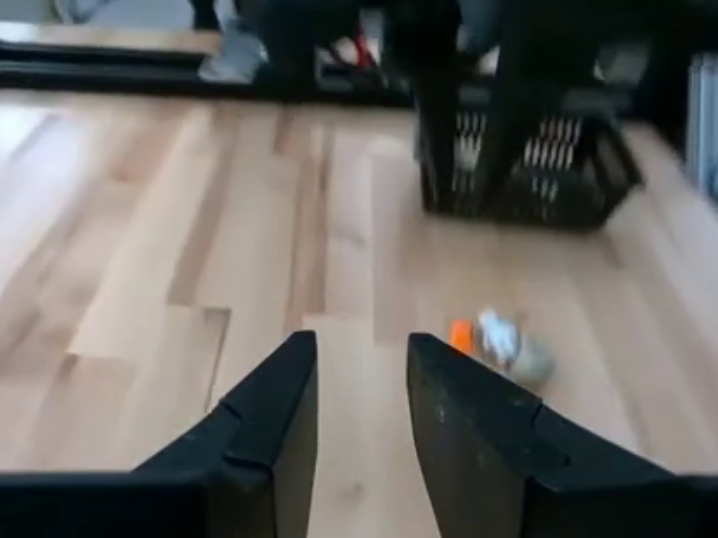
> Which way must you shift to be aligned with the black basket seen at x=557, y=151: left or right? Answer in JSON.
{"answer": "right"}
> With 50 cm more along my pointing direction, would I still be short of the black basket seen at x=557, y=151? Answer in JSON.
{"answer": false}
